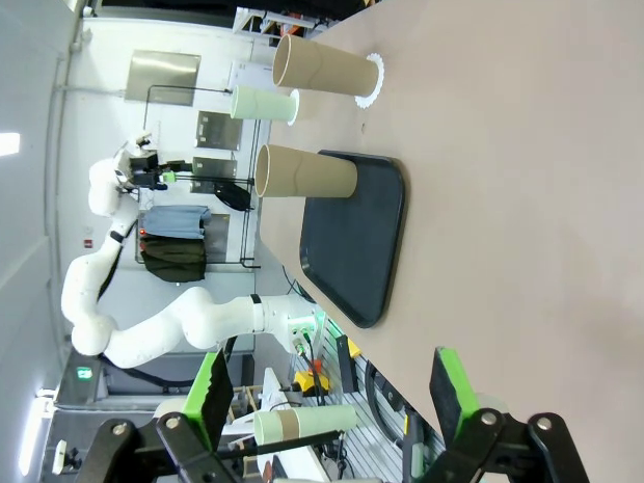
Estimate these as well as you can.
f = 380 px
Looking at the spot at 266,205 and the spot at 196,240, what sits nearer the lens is the spot at 266,205.
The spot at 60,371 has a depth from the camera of three hundred sixty-six centimetres.
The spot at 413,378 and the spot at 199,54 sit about four hundred thirty-two centimetres from each other.
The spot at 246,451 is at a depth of seventy centimetres.
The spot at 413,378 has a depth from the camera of forty-seven centimetres.
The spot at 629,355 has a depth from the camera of twenty-one centimetres.
